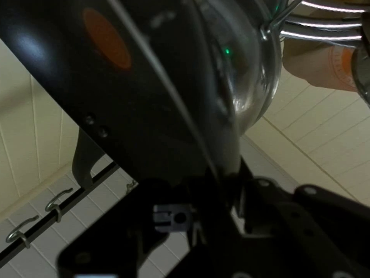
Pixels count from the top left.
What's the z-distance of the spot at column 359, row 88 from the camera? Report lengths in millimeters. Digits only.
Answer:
561
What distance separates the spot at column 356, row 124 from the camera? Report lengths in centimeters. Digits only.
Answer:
122.9
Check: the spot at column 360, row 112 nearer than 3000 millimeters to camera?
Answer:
Yep
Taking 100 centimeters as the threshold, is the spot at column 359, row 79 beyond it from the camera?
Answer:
Nope
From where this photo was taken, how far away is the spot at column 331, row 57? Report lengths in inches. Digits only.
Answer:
29.6
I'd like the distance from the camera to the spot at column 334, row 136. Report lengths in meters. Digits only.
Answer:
1.316
